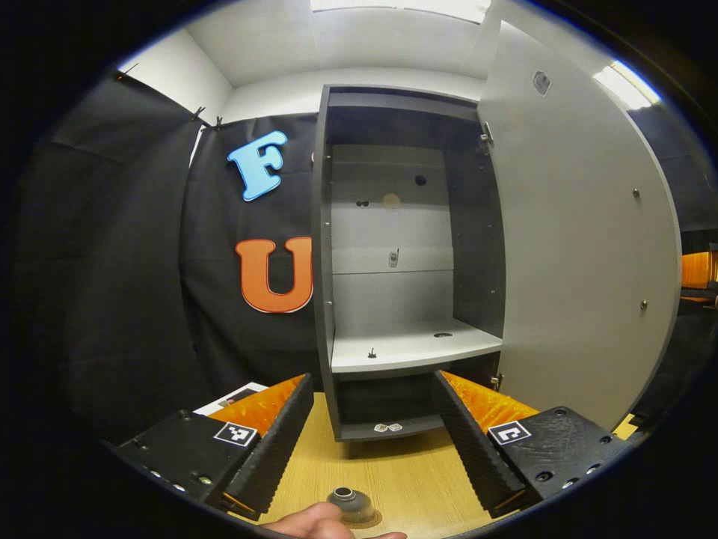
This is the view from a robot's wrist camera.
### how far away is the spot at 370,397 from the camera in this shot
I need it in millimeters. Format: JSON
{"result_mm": 528}

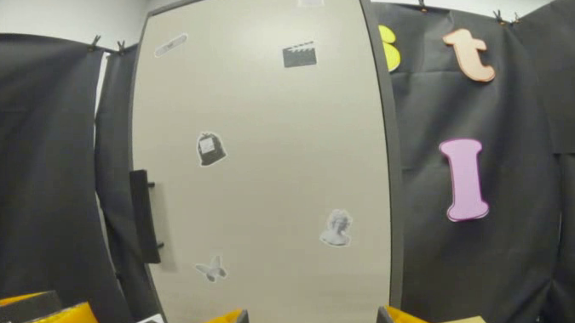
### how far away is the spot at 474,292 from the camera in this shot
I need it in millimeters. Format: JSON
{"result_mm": 552}

